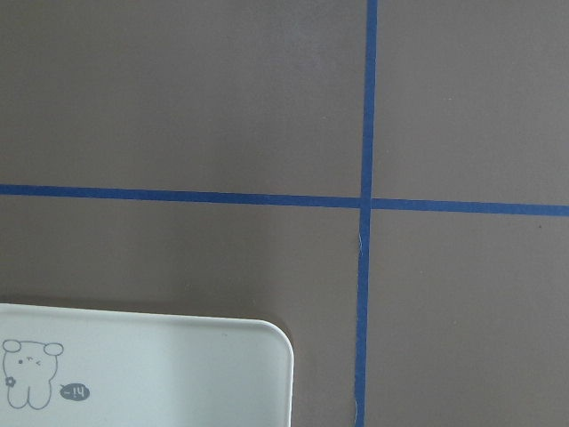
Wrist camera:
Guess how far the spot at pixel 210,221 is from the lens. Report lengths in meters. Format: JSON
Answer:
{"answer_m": 0.394}
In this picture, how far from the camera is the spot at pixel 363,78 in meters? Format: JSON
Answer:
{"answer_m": 0.398}
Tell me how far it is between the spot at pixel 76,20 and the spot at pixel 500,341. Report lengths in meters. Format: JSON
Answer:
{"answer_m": 0.515}
